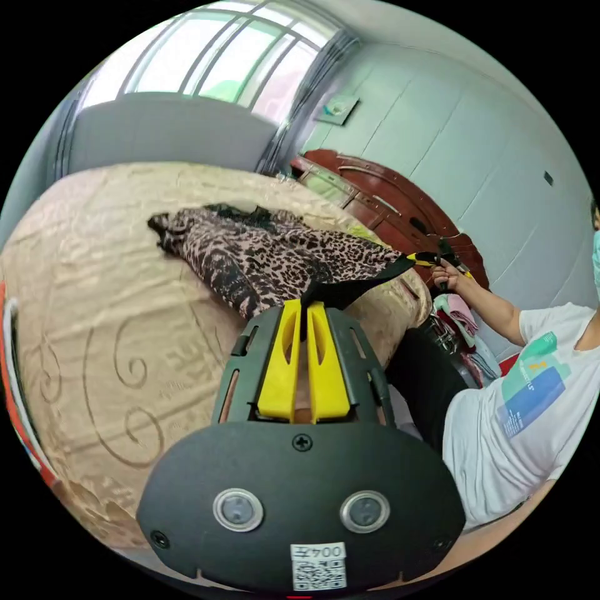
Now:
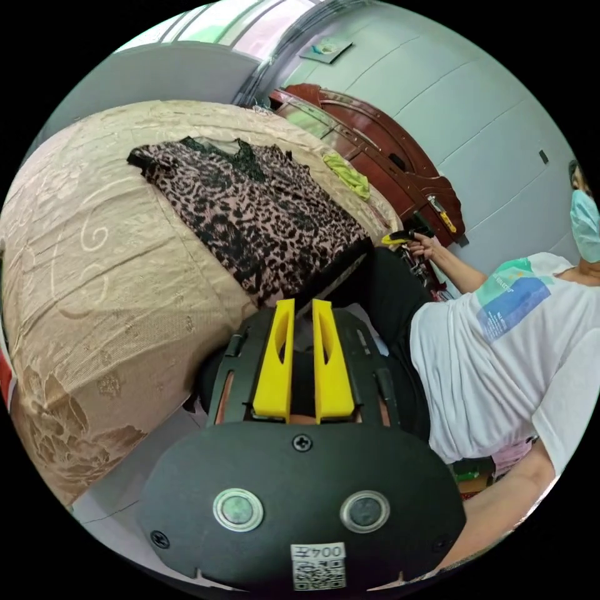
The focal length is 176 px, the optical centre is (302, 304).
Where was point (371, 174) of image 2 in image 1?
[395, 242]
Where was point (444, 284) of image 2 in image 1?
[473, 347]
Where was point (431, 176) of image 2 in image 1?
[452, 235]
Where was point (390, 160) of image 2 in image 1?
[411, 225]
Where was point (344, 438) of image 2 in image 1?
on the gripper
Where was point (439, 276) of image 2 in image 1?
[467, 339]
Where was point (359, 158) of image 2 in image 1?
[382, 227]
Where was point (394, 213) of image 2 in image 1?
[421, 281]
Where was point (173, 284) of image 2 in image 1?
hidden
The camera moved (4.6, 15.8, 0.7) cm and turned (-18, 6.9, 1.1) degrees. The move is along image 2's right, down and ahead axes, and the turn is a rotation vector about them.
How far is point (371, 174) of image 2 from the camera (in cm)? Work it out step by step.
Match in image 1: (395, 242)
Lens distortion: too large to triangulate
Depth ≈ 123.6 cm
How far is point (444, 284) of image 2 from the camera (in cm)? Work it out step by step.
Match in image 1: (473, 347)
Lens distortion: too large to triangulate
Depth ≈ 116.0 cm
